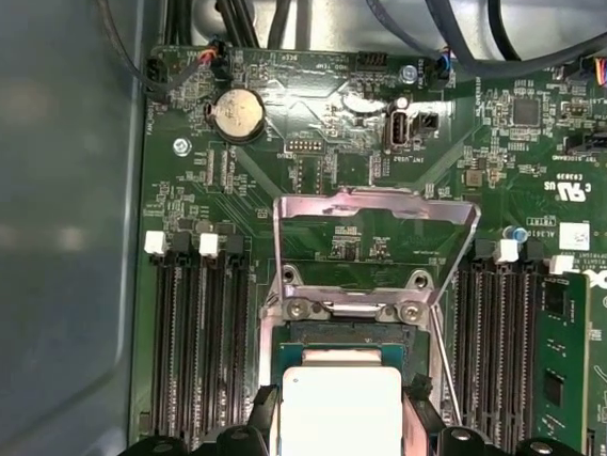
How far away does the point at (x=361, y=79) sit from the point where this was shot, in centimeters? 18.0
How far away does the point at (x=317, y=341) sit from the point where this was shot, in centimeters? 16.1
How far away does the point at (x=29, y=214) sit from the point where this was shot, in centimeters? 11.1
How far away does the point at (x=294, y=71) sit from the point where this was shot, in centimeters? 18.0
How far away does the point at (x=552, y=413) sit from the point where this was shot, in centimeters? 15.9
